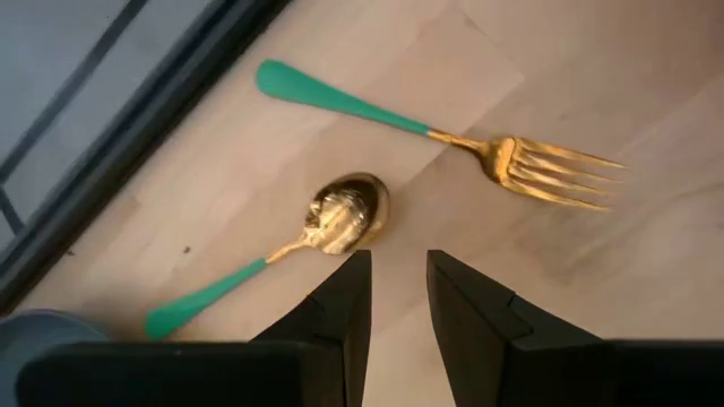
Using screen coordinates where y increases downward, is the dy needed to move a cursor from the fork at (497,153) to the spoon at (338,215) negative or positive? Positive
Would pulling the spoon at (338,215) toward the fork at (497,153) mean dragging it to the left in the image? No
Cutting the photo along a vertical line between the fork at (497,153) and the spoon at (338,215), which half, left or right, would the fork at (497,153) end up in? Right
Reading the picture as a north-up map, is the spoon at (338,215) further north than the fork at (497,153)? No
